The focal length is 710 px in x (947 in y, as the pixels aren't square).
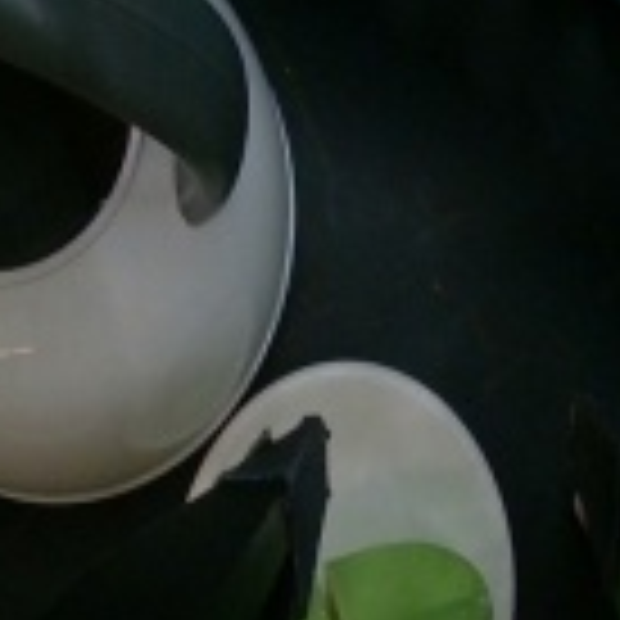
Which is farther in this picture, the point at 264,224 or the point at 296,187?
the point at 296,187

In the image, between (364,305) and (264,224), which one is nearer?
(264,224)

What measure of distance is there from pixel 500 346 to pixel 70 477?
12.5 centimetres

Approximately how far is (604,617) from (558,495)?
32 millimetres

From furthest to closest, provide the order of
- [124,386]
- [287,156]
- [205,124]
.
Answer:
[287,156], [124,386], [205,124]

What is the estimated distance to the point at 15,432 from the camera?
0.168 meters

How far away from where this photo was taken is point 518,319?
0.219 metres

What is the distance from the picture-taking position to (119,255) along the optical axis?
0.505ft

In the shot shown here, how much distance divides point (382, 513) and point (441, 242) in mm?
66

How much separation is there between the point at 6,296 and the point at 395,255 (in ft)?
0.362

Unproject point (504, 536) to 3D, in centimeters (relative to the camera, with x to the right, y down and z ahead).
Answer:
(5.7, 5.0, 20.1)

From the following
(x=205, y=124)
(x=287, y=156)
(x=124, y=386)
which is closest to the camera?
(x=205, y=124)

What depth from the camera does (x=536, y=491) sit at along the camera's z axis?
21.2 centimetres

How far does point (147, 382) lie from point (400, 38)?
0.385ft

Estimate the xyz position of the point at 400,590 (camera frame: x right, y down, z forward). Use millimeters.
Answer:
(23, 54, 178)

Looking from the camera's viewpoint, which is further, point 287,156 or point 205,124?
point 287,156

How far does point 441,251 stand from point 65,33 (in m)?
0.137

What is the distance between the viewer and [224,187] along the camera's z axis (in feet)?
0.471

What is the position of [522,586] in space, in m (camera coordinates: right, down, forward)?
(0.065, 0.063, 0.208)

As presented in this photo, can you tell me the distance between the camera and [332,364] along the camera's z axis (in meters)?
0.206

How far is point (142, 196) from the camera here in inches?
6.01

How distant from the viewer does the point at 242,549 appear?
95mm

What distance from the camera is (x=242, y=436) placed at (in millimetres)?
201
